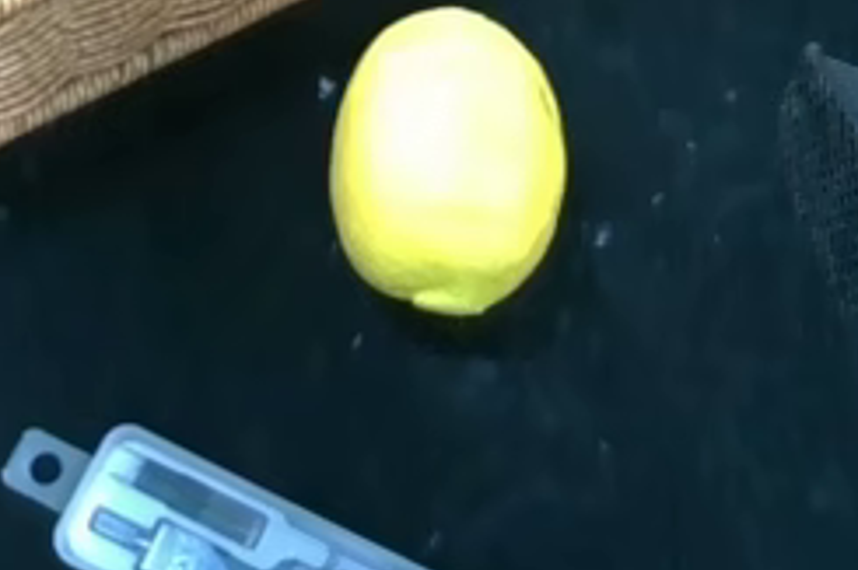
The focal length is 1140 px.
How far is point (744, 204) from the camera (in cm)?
33.3
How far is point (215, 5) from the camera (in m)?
0.329
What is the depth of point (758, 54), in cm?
35.8
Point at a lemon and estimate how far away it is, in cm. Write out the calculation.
Pixel: (446, 131)
Opposite edges: (417, 304), (481, 14)
Size in pixels = sqrt((481 - 417)^2 + (304 - 14)^2) = 297 px
Actual size ≈ 7.7 cm
Depth = focal length * actual size / size in pixels = 1140 * 7.7 / 297 = 29.6 cm
